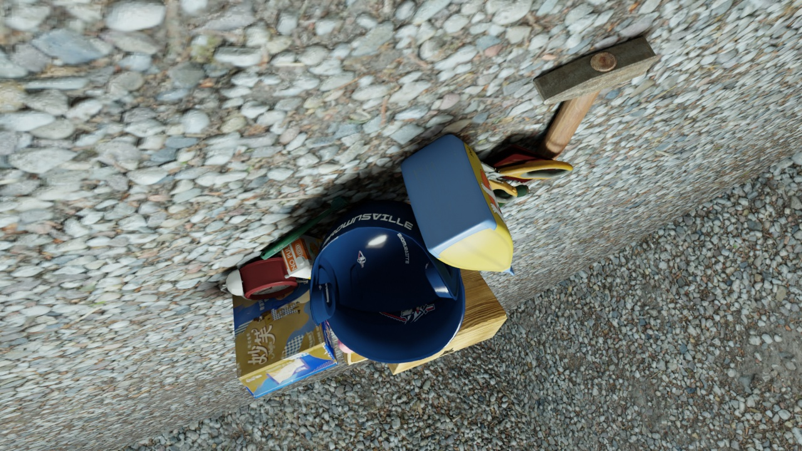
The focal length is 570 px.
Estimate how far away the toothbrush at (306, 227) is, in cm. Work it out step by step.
Edge pixels: (260, 257), (345, 198)
True size across the line of sight ≈ 15.9 cm
Size in the image = √((345 − 260)² + (257 − 198)²) = 103 px
Distance = focal length × true size / size in the image = 570 × 15.9 / 103 = 88.0 cm
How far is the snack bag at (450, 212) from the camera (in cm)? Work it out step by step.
Edge pixels: (446, 134), (499, 272)
True size across the line of sight ≈ 21.8 cm
Size in the image = √((499 − 446)² + (272 − 134)²) = 148 px
Distance = focal length × true size / size in the image = 570 × 21.8 / 148 = 84.0 cm
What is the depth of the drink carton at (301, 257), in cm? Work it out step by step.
Edge pixels: (304, 235), (304, 279)
True size across the line of sight ≈ 7.3 cm
Size in the image = 279 − 235 = 44 px
Distance = focal length × true size / size in the image = 570 × 7.3 / 44 = 94.6 cm
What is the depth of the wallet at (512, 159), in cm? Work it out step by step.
Edge pixels: (482, 161), (550, 159)
True size across the line of sight ≈ 11.3 cm
Size in the image = √((550 − 482)² + (161 − 159)²) = 68 px
Distance = focal length × true size / size in the image = 570 × 11.3 / 68 = 94.7 cm
